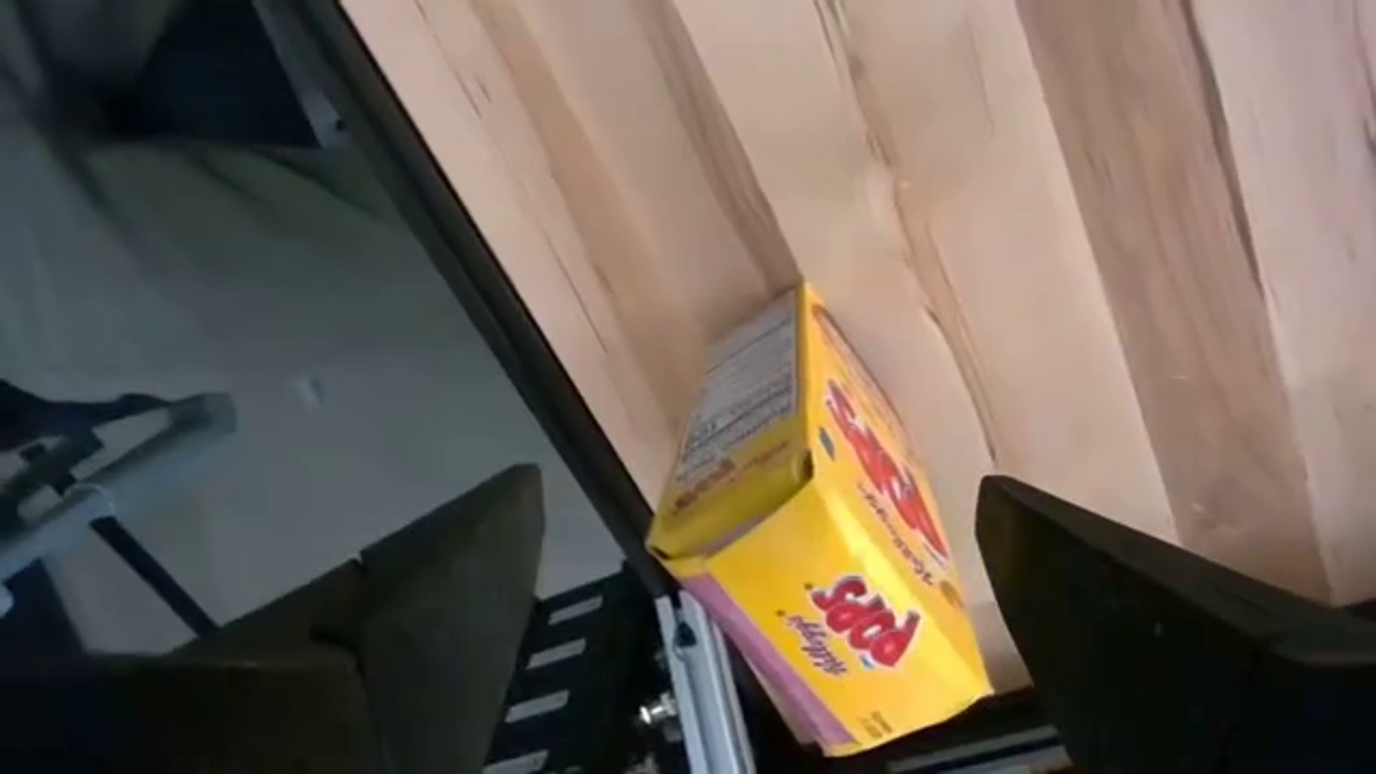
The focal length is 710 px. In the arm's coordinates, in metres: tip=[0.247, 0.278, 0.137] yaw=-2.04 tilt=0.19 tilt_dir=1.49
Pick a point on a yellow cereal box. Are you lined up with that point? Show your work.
Yellow cereal box: at (796, 534)
Going straight down, the gripper lands at: (795, 272)
Gap right in the picture: about 0.007 m
Gap up in the picture: about -0.016 m
Picture right, in the arm's axes = (cos(yaw), sin(yaw)) = (cos(-2.04), sin(-2.04)) = (-0.452, -0.892)
Picture up, in the arm's axes = (-sin(yaw), cos(yaw)) = (0.892, -0.452)
Move = gap right * picture right + gap up * picture up = 0.007 * (-0.452, -0.892) + (-0.016) * (0.892, -0.452) = (-0.017, 0.001) m
Target = tip + move = (0.247, 0.278) + (-0.017, 0.001) = (0.230, 0.279) m
Distance to move = sqrt((-0.017)^2 + 0.001^2) = 0.017 m
Lined up (within 0.02 m)? 0.017 < 0.02, so yes
